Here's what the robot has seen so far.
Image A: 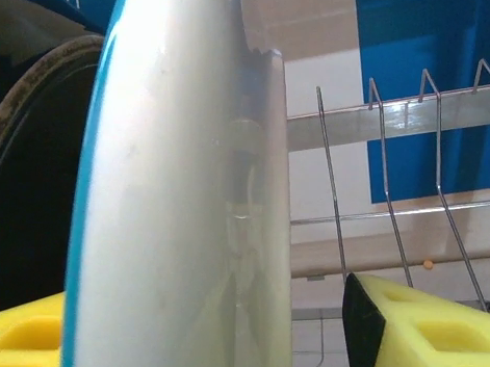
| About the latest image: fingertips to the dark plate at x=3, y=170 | left by 51mm, up by 30mm, forward by 5mm |
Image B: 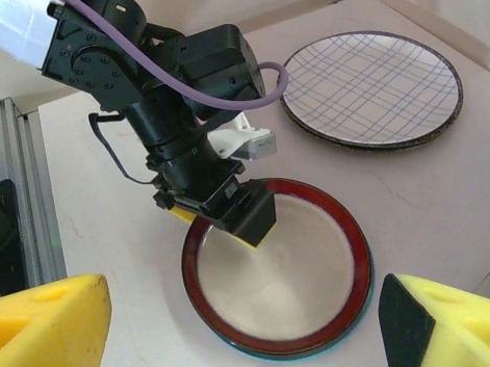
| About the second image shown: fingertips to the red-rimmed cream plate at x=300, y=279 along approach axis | 274mm |
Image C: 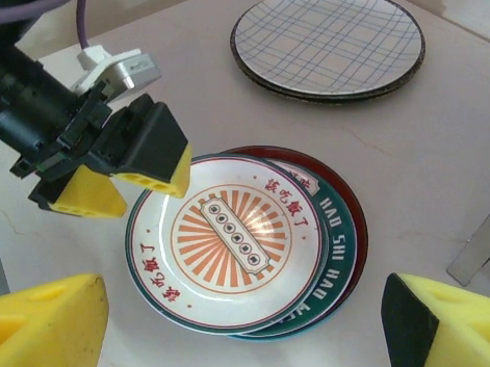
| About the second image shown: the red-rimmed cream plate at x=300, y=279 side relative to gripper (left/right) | right |
